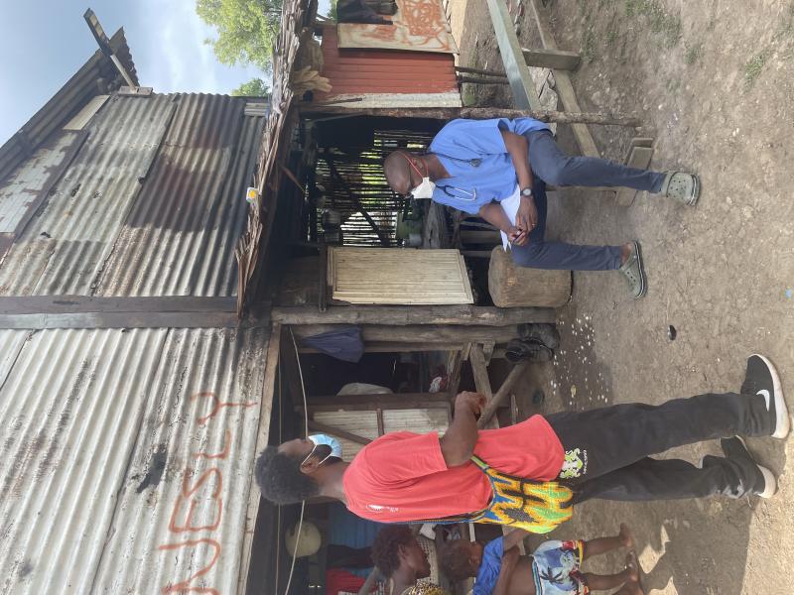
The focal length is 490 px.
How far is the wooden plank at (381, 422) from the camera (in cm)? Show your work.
Endpoints: (379, 408), (381, 435)
True size ≈ 28.7 cm
Apparent size = √((381 - 379)² + (435 - 408)²) = 27 px
Depth = focal length · true size / apparent size = 490 · 28.7 / 27 = 520.9 cm
